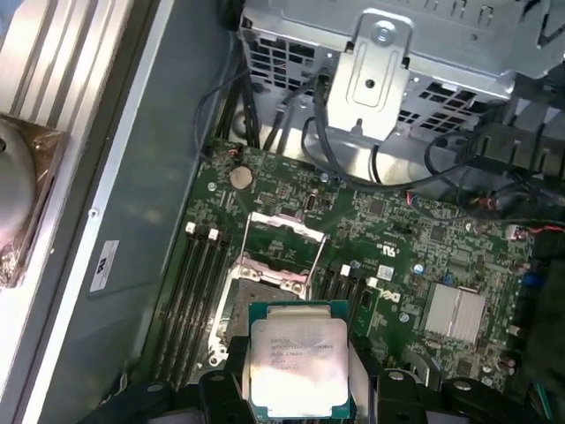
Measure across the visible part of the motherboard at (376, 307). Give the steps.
Physical span ≈ 30.2 cm
Edge pixels: (172, 254), (507, 341)
Apparent span = sqrt((507 - 172)^2 + (341 - 254)^2) = 346 px
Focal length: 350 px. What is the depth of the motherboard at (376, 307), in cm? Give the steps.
Distance = focal length * physical span / apparent span = 350 * 30.2 / 346 = 30.5 cm
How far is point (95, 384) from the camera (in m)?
0.243
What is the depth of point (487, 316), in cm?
30.2
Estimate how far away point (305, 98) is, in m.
0.326
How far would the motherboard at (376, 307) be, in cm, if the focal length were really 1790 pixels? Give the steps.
Distance = focal length * physical span / apparent span = 1790 * 30.2 / 346 = 156.2 cm
